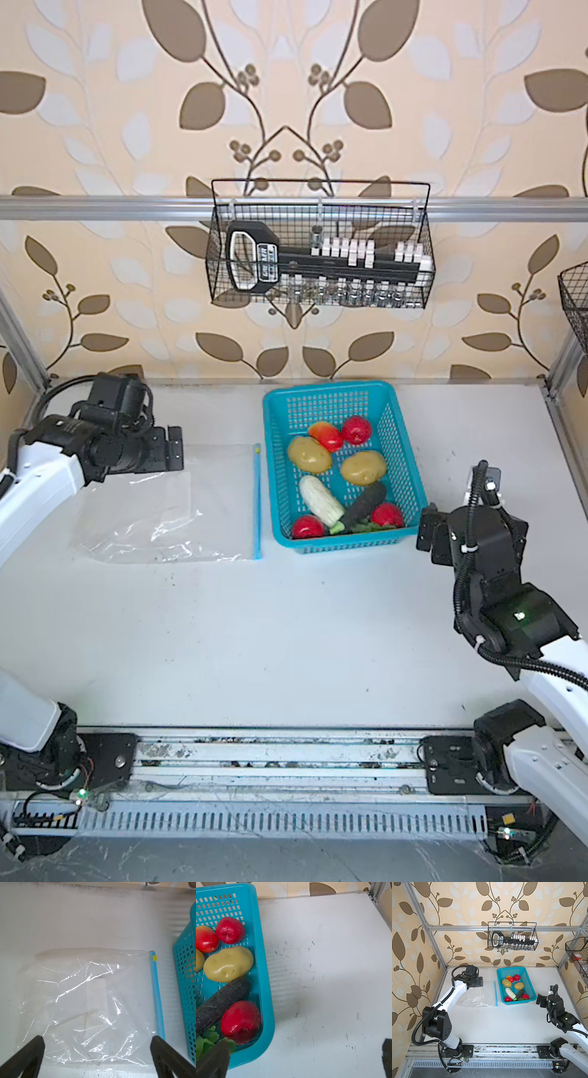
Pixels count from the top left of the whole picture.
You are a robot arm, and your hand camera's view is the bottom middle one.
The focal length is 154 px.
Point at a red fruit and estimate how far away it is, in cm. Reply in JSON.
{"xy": [230, 929], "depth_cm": 34.5}
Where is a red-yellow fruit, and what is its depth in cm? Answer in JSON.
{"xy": [204, 938], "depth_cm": 34.5}
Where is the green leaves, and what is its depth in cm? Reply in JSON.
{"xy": [202, 1044], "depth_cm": 21.8}
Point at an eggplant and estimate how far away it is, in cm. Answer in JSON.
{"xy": [214, 1008], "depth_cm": 24.3}
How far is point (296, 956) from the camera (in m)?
0.37
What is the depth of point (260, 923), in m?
0.28
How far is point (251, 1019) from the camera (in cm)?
23.5
